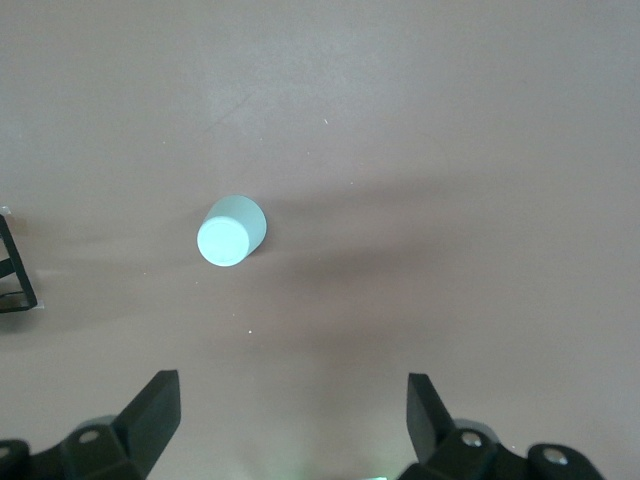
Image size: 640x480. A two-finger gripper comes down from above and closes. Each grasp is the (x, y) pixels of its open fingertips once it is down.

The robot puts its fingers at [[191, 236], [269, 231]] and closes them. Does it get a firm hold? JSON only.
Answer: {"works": true}

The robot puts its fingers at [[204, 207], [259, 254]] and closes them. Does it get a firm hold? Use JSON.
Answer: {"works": true}

